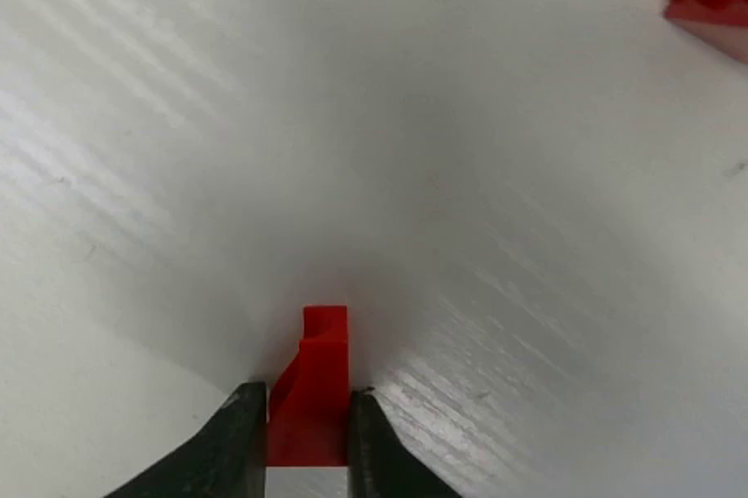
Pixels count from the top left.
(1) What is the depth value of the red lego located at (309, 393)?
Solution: ~141mm
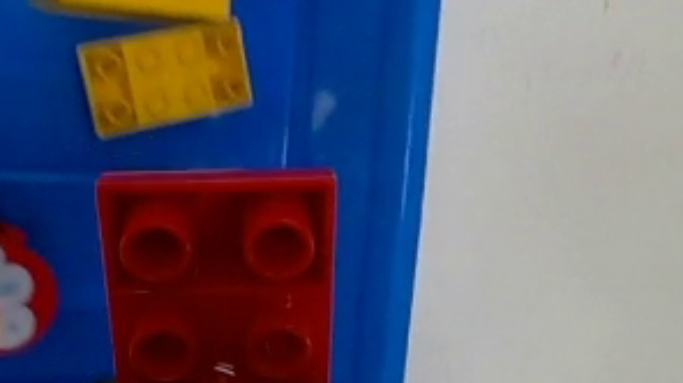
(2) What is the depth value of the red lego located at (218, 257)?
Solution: ~133mm
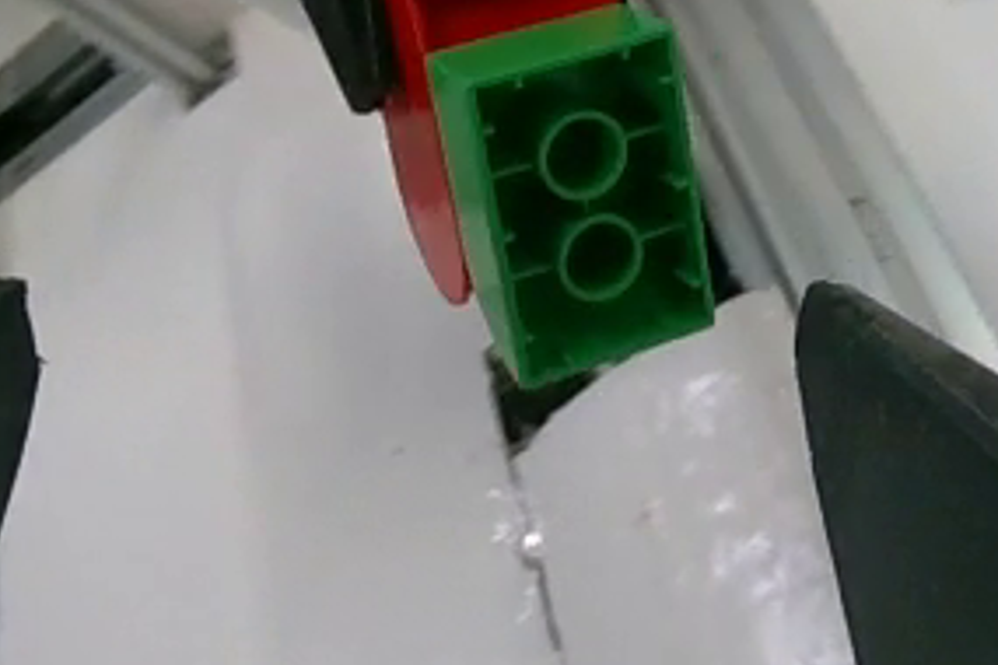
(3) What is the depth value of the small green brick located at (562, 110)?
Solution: ~189mm
